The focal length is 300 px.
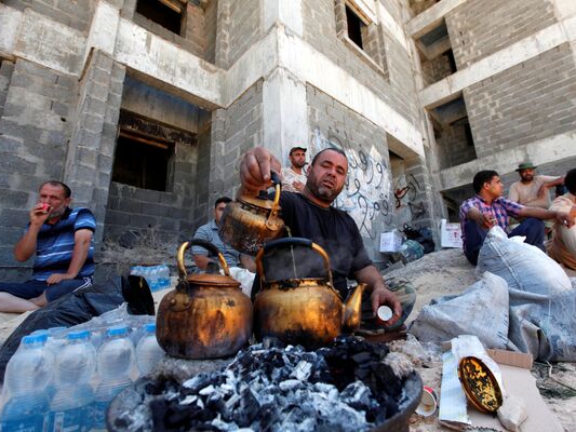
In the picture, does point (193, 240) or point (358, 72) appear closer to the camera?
point (193, 240)

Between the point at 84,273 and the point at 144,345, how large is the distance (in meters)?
1.97

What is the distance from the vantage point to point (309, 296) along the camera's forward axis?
1.14m

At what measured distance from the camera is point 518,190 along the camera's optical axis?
14.4 ft

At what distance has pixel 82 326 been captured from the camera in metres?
1.56

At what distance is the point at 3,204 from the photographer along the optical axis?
3798 mm

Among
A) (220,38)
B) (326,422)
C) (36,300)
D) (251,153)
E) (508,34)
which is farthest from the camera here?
(508,34)

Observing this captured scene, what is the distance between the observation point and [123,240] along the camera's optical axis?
5275 millimetres

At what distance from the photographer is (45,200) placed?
2.87 m

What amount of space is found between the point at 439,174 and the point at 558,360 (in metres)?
8.14

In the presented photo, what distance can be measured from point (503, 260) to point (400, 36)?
8.62 metres

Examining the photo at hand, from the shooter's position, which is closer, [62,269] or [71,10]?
[62,269]

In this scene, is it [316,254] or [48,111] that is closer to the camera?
[316,254]

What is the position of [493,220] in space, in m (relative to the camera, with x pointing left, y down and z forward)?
(-2.05, 0.05, 2.91)

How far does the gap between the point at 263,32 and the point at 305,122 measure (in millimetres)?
1836

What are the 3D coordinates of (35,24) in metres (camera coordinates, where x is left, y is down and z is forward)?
(3.58, -2.72, 4.37)

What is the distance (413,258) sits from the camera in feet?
17.4

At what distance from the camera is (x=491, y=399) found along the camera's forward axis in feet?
3.65

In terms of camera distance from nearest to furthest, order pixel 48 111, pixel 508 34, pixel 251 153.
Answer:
1. pixel 251 153
2. pixel 48 111
3. pixel 508 34

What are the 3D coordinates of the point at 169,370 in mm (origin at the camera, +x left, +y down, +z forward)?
(376, 493, 964)

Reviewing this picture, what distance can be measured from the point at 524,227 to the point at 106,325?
386 centimetres

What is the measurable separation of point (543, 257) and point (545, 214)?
1032mm

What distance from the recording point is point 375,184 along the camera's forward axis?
18.4 ft
